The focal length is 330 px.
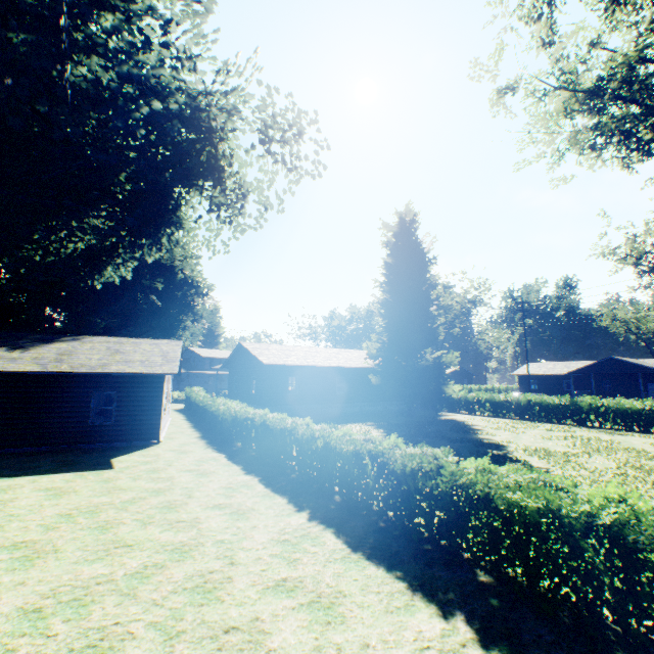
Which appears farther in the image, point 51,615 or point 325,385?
point 325,385

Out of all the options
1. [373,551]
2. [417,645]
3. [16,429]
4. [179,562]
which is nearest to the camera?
[417,645]

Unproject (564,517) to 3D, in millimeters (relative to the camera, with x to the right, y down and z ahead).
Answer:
(3309, 2655, 4555)

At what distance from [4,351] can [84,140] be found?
10.7 m

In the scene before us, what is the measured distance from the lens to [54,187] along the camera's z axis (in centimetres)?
1128

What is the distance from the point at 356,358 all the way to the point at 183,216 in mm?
22759

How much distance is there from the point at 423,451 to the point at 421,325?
22767 millimetres

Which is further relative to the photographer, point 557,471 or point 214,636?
point 557,471

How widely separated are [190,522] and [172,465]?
5764 millimetres

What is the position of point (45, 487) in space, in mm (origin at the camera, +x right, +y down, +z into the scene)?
(-8603, 4918, 9992)

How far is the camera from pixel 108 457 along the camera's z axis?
13.9m

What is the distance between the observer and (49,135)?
38.7 ft

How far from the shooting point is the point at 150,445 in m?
16.5

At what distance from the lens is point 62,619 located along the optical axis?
4.59 m

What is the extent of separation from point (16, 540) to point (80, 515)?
4.29ft

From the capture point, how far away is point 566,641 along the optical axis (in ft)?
14.1

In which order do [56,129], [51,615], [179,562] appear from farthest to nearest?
[56,129], [179,562], [51,615]

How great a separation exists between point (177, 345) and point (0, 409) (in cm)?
846

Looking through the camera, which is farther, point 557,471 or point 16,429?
point 16,429

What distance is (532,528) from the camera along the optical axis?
191 inches

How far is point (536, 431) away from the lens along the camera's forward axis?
22.0m

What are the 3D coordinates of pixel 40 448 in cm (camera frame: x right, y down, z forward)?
(-1292, 546, 1473)

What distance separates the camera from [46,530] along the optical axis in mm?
7227
